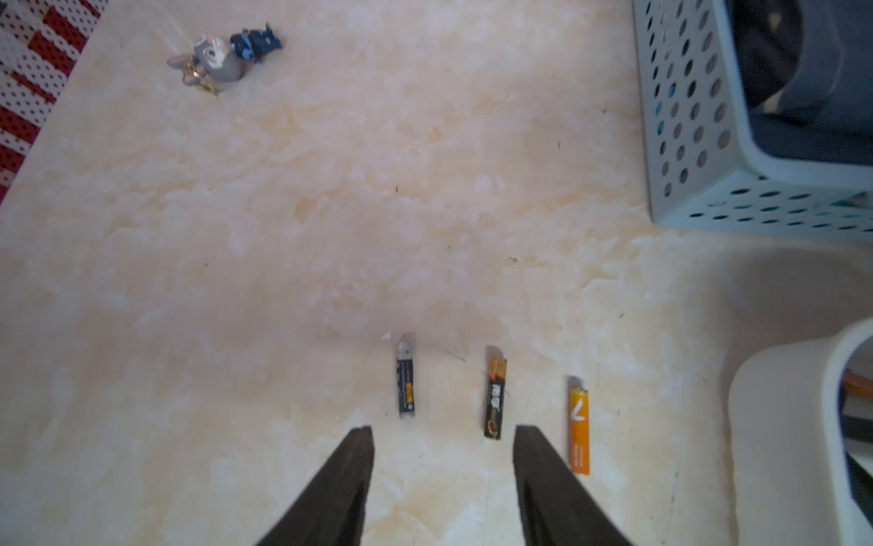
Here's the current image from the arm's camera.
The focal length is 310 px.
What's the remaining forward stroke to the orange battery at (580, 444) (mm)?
The orange battery at (580, 444) is 53 mm ahead.
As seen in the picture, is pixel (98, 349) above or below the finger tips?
Pixel (98, 349) appears above the finger tips in the picture.
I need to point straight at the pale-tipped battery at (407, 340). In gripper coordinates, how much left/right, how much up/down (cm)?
The alignment correction needed for the pale-tipped battery at (407, 340) in the end effector's frame is 2.2 cm left and 4.3 cm down.
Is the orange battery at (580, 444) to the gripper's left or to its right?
Looks like right.
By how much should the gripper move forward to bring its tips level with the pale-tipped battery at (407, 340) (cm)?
10.0 cm from the fingertips.
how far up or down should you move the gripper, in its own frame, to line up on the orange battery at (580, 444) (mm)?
The gripper's vertical error to the orange battery at (580, 444), expressed in its own frame, is 76 mm down.
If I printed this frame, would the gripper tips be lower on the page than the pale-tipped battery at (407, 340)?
Yes.
